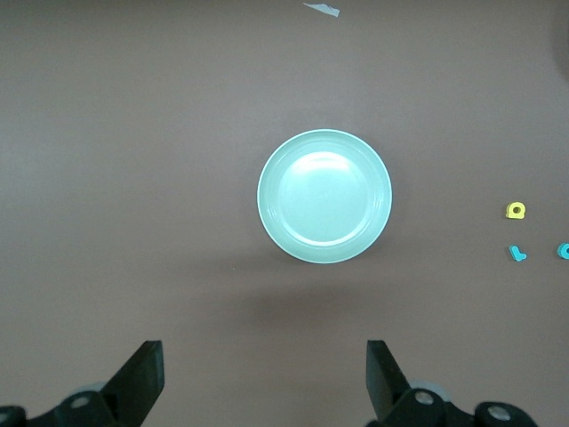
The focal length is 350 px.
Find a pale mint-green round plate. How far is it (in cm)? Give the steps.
Pixel: (324, 184)
Opposite edges: (257, 196), (391, 196)
Size in pixels = 391 − 257 = 134 px
Actual size ≈ 19.8 cm
Distance from the camera = focal length × actual size ÷ size in pixels = 350 × 19.8 ÷ 134 = 51.7 cm
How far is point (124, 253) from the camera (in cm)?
55.4
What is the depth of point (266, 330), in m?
0.559
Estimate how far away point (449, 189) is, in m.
0.525
